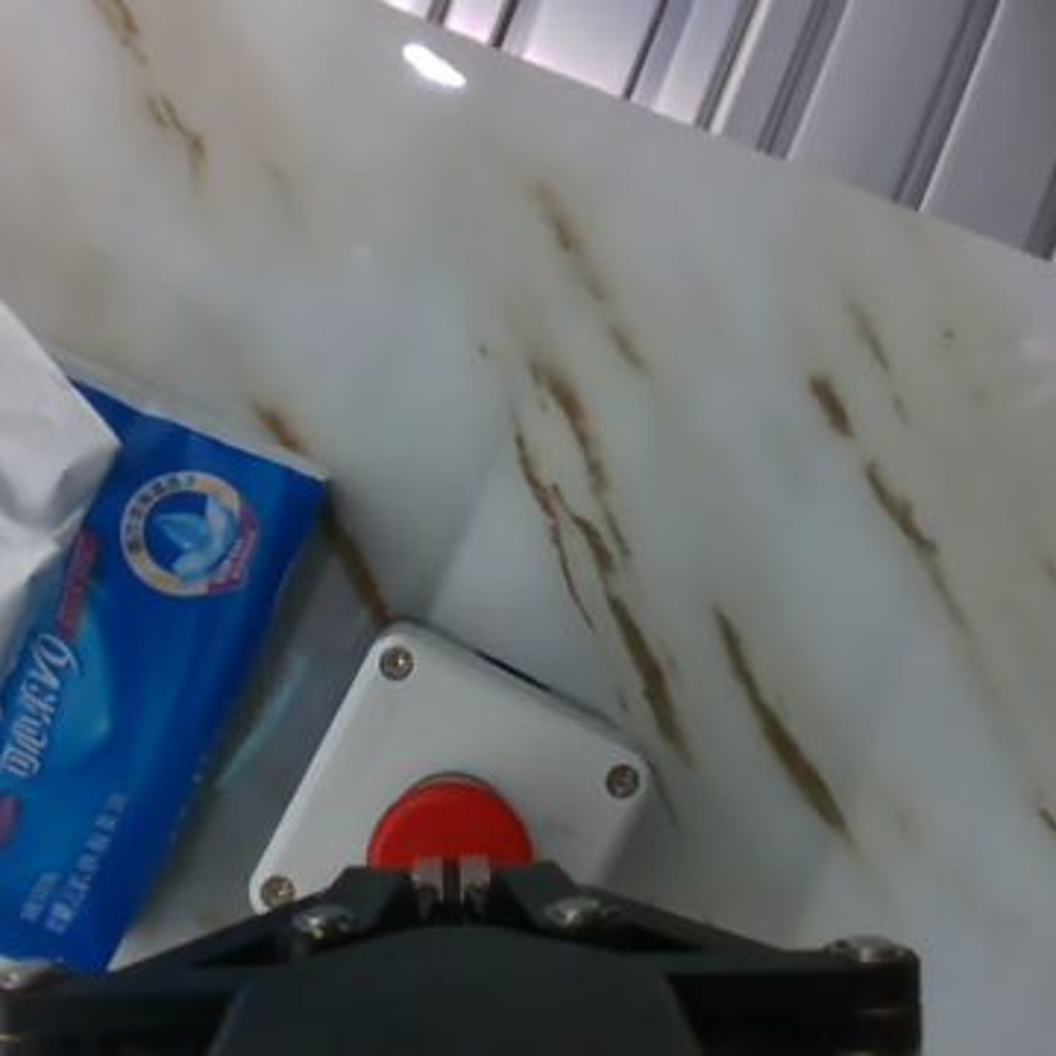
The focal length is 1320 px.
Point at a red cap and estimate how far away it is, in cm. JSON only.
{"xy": [450, 819], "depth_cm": 27.1}
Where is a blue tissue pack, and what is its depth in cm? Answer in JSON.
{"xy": [145, 626], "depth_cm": 31.6}
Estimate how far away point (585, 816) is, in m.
0.30
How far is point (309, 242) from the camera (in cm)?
36.7
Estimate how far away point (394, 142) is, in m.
0.37
